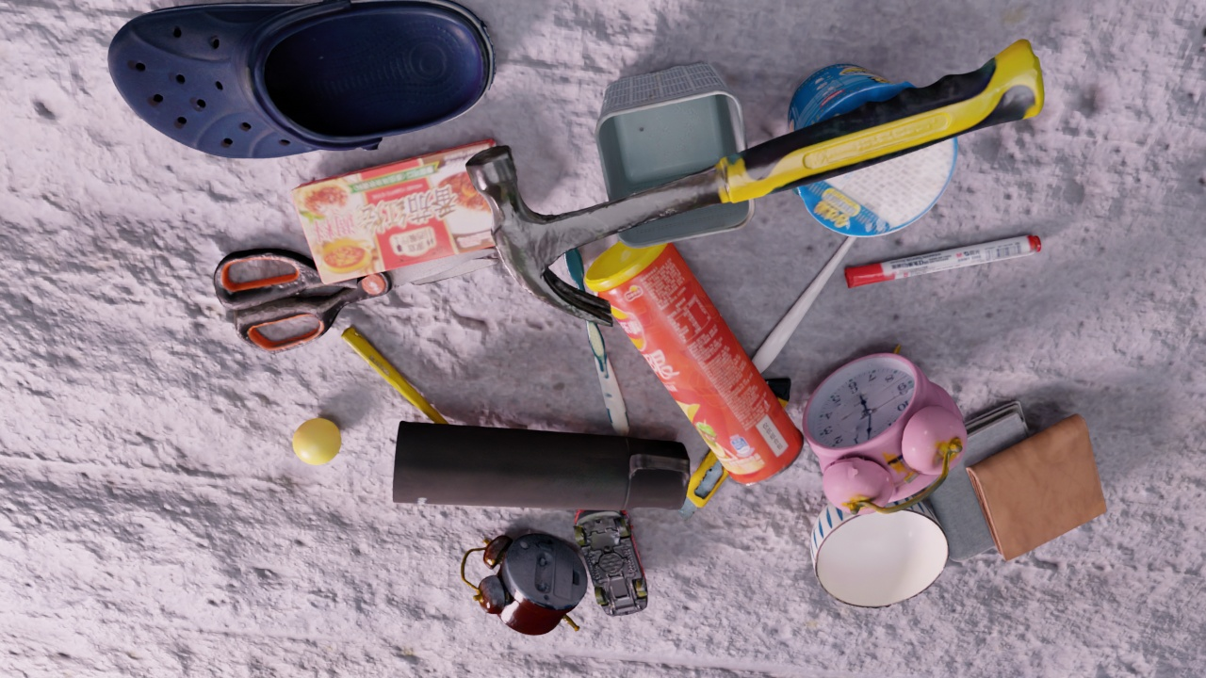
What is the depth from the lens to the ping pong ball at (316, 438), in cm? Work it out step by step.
Opposite edges: (291, 441), (341, 441)
Real size across the view ~ 4.3 cm
Size in pixels = 341 - 291 = 50 px
Focal length ~ 860 px
Distance from the camera = focal length * real size / size in pixels = 860 * 4.3 / 50 = 74.0 cm
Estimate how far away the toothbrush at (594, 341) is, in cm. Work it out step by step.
Opposite edges: (569, 250), (624, 435)
Real size across the view ~ 15.9 cm
Size in pixels = sqrt((624 - 569)**2 + (435 - 250)**2) = 193 px
Distance from the camera = focal length * real size / size in pixels = 860 * 15.9 / 193 = 70.8 cm
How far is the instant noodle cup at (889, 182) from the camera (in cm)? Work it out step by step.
Opposite edges: (858, 66), (858, 237)
Real size across the view ~ 11.3 cm
Size in pixels = 237 - 66 = 171 px
Distance from the camera = focal length * real size / size in pixels = 860 * 11.3 / 171 = 56.8 cm
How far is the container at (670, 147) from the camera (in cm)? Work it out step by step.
Opposite edges: (662, 70), (693, 238)
Real size across the view ~ 11.4 cm
Size in pixels = sqrt((693 - 662)**2 + (238 - 70)**2) = 171 px
Distance from the camera = focal length * real size / size in pixels = 860 * 11.4 / 171 = 57.3 cm
